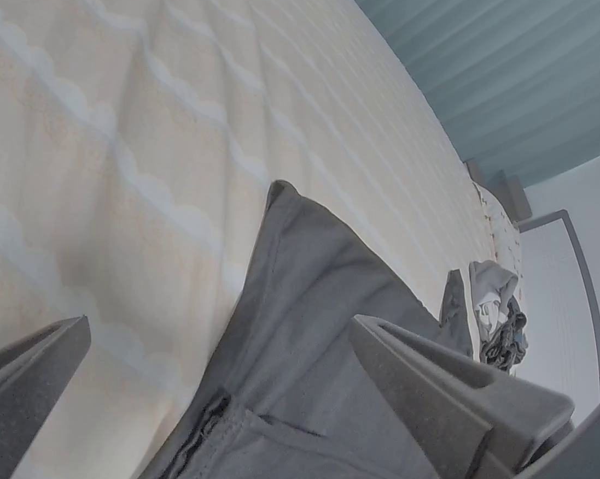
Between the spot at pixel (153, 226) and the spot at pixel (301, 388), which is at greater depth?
the spot at pixel (301, 388)

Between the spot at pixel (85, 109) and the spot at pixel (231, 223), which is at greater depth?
the spot at pixel (231, 223)

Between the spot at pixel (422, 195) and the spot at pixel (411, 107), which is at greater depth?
the spot at pixel (411, 107)

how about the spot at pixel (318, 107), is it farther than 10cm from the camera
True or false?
true

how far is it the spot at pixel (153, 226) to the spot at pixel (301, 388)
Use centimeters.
~14.5cm

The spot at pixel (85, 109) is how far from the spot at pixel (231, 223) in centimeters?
~11.4cm

